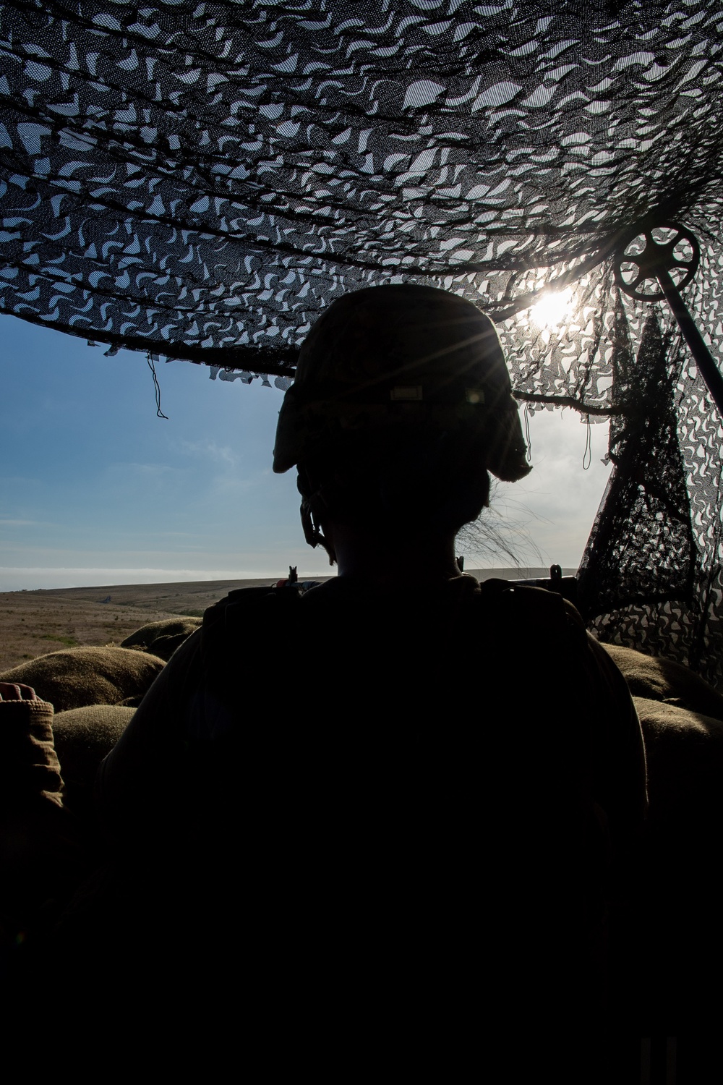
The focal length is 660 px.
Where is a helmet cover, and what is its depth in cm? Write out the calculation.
Position in the image: (401, 377)
Edges: (297, 372), (510, 381)
Size in the image = √((510 - 297)² + (381 - 372)²) = 213 px
Real size ≈ 24.6 cm
Depth = focal length · real size / size in the image = 660 · 24.6 / 213 = 76.2 cm
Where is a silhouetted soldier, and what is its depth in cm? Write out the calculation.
Position in the image: (391, 725)
Edges: (386, 291), (402, 1045)
Size in the image = √((402 - 386)² + (1045 - 291)²) = 754 px
Real size ≈ 68.9 cm
Depth = focal length · real size / size in the image = 660 · 68.9 / 754 = 60.3 cm
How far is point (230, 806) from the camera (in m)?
0.596
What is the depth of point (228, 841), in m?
0.594
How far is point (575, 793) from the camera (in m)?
0.610
